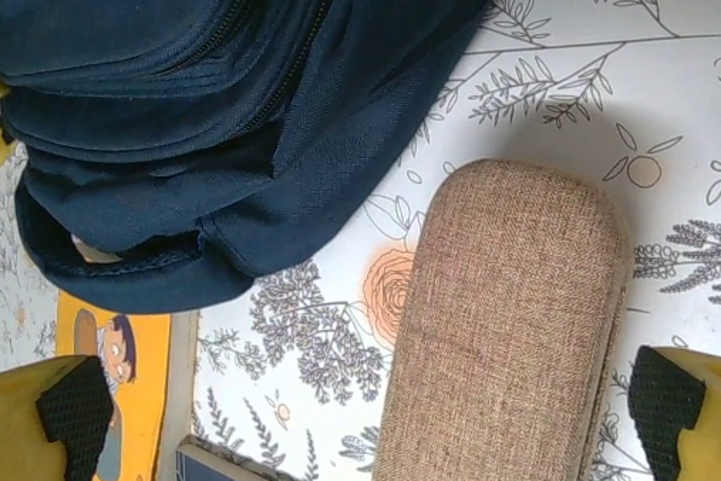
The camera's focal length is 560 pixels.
- Facing the same way as the lens, would the bag seen at (231, 13) be off to your right or left?
Options: left | right
- left
- Would nudging the camera leftward bring the blue book seen at (208, 480) closer to the middle of the view?
Options: no | yes
- yes
